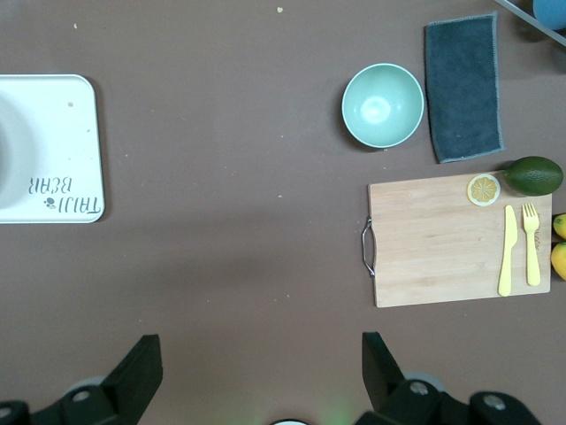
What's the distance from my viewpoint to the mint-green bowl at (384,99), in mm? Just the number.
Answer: 587
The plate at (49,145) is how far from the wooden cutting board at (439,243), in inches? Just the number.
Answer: 29.2
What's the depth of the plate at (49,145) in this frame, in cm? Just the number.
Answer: 62.4
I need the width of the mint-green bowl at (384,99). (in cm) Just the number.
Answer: 13.2
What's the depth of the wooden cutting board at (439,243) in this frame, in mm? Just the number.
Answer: 632
